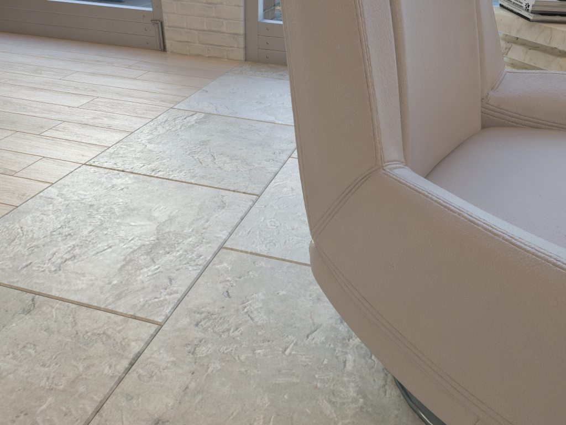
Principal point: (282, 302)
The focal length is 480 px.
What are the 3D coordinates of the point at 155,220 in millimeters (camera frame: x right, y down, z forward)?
(-402, -257, 1513)

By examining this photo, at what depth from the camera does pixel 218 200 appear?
64.1 inches

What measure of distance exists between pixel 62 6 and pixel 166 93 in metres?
1.42

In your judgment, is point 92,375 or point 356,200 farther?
point 92,375

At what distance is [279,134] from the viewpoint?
2.11m

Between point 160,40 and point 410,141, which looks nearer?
point 410,141

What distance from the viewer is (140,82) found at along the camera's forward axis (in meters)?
2.64

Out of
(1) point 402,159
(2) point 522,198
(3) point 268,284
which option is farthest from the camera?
(3) point 268,284

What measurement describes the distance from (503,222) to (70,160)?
66.9 inches

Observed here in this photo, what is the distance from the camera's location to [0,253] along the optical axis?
1343 millimetres

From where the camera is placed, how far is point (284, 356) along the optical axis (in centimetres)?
108

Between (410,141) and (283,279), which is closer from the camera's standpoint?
(410,141)

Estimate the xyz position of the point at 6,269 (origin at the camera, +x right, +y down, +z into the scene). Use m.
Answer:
(-0.74, -0.09, 1.29)

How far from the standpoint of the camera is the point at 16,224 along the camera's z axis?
1.46 metres

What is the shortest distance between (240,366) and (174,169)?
104cm

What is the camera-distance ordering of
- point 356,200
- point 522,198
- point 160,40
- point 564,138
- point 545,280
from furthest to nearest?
point 160,40
point 564,138
point 522,198
point 356,200
point 545,280

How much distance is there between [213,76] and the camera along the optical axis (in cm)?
277

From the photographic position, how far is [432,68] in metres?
0.83

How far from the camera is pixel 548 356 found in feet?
1.62

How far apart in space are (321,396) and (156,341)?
0.40 meters

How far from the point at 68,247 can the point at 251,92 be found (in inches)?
62.8

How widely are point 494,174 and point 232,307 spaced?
65 centimetres

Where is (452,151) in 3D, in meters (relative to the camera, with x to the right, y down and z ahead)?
(0.35, -0.31, 0.98)
